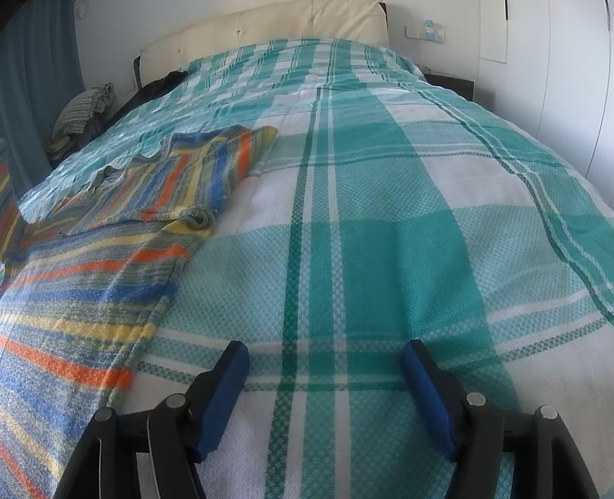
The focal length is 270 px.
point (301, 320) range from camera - 11.3 centimetres
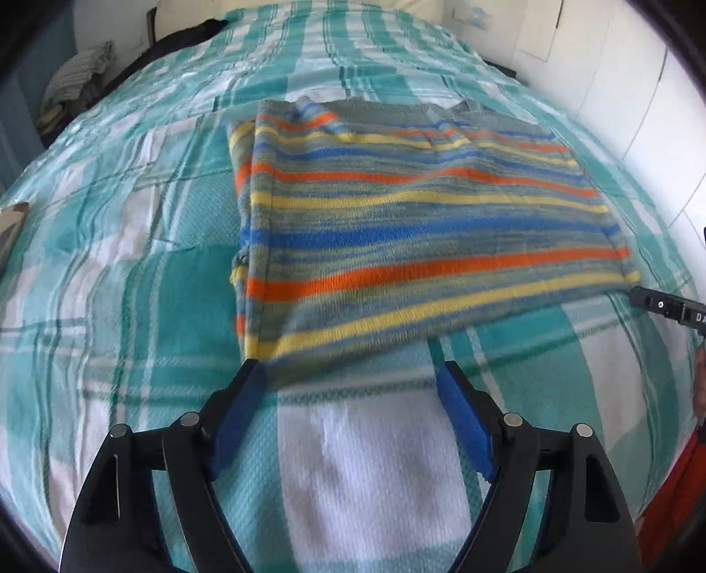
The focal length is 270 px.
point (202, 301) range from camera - 11.7 centimetres
